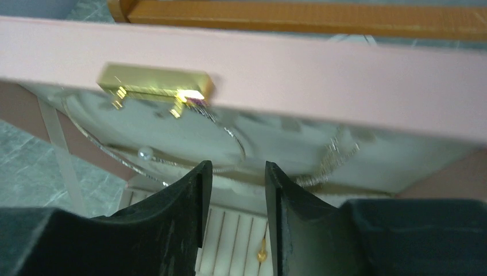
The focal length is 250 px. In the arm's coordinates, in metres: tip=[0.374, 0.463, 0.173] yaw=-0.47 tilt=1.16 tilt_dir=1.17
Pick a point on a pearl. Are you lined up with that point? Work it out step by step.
Pearl: pixel (146, 152)
Where the gripper would land if it went straight down: (238, 168)
Error right in the image: about -0.076 m
Error up in the image: about 0.017 m
Image right, in the arm's axes = (cos(yaw), sin(yaw)) = (cos(-0.47), sin(-0.47)) = (0.892, -0.453)
Image up, in the arm's axes = (-sin(yaw), cos(yaw)) = (0.453, 0.892)
Move = error right * image right + error up * image up = -0.076 * (0.892, -0.453) + 0.017 * (0.453, 0.892) = (-0.060, 0.050) m
New position = tip + move = (0.374, 0.463) + (-0.060, 0.050) = (0.314, 0.513) m
Length of the move = sqrt((-0.060)^2 + 0.050^2) = 0.078 m
Lined up (within 0.02 m)? 0.078 >= 0.02, so no
